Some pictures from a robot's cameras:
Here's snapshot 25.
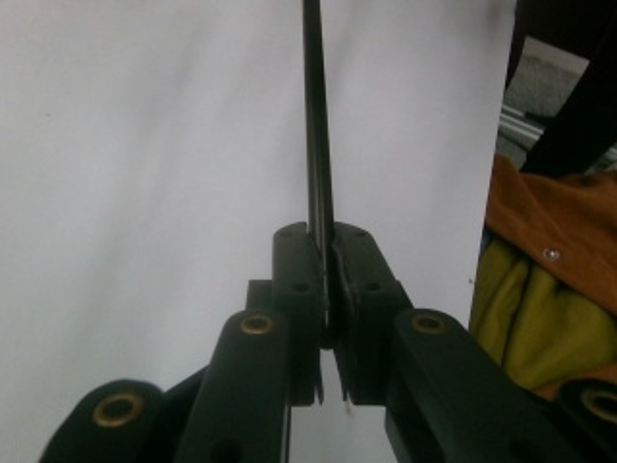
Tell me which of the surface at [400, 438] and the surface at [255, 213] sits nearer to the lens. The surface at [400, 438].
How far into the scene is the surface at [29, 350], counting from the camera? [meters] 0.149 m.
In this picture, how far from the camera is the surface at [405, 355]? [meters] 0.066 m.
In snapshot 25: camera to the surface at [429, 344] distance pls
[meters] 0.066 m.
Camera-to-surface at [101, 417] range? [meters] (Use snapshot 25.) 0.052 m.
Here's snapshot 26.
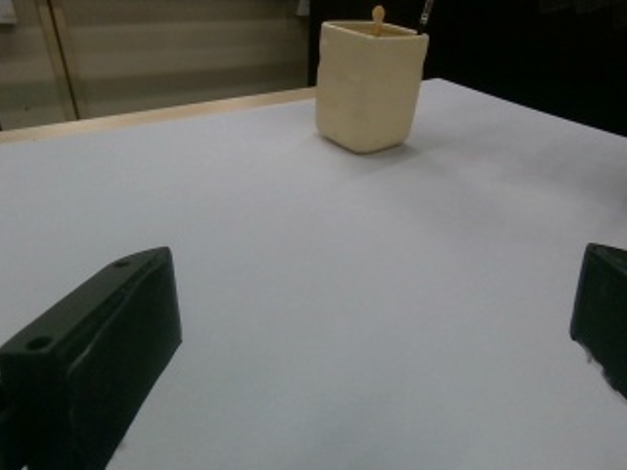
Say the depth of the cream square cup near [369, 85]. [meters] 0.376 m.
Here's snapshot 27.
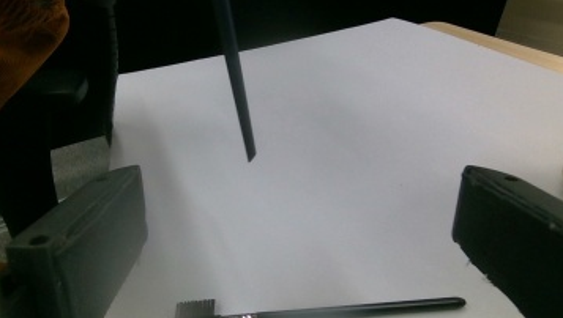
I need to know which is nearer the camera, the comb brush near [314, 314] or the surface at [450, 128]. The comb brush near [314, 314].
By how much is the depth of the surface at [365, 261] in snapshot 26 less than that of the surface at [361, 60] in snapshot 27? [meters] 0.201 m.
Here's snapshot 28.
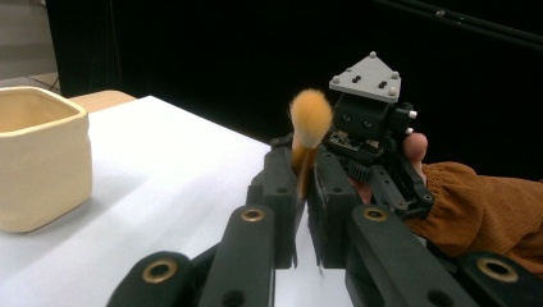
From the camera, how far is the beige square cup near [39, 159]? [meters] 0.233 m.
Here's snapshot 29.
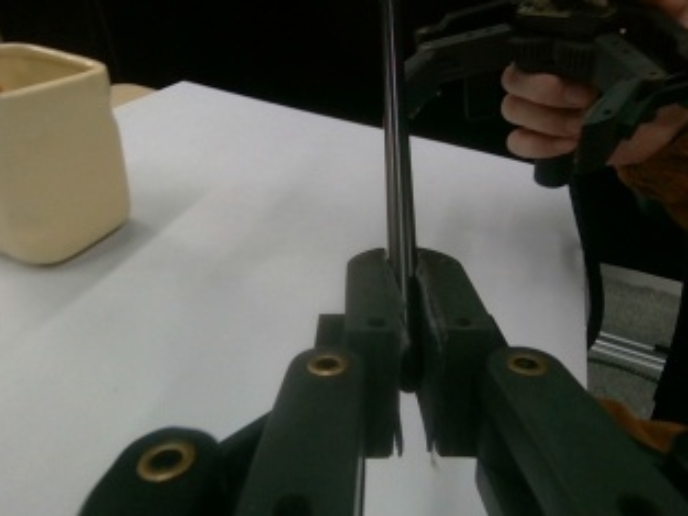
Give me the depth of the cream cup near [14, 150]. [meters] 0.251 m.
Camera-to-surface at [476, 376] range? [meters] 0.074 m.
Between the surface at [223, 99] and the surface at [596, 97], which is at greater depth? The surface at [223, 99].
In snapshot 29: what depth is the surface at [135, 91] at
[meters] 0.622 m.
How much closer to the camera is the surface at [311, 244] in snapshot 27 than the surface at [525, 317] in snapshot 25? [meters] 0.038 m.
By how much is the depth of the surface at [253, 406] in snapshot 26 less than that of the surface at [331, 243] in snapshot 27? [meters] 0.046 m.
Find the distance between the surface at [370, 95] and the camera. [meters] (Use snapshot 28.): 0.205 m.
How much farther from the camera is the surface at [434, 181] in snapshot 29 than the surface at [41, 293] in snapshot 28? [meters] 0.237 m.
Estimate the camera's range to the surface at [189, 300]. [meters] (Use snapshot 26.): 0.236 m.
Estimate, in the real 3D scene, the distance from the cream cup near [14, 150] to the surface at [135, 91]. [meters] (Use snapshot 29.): 0.417 m.
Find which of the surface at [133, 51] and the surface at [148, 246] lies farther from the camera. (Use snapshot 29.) The surface at [133, 51].
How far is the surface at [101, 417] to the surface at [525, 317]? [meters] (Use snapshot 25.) 0.271 m.
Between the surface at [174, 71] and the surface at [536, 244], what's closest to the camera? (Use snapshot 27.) The surface at [536, 244].
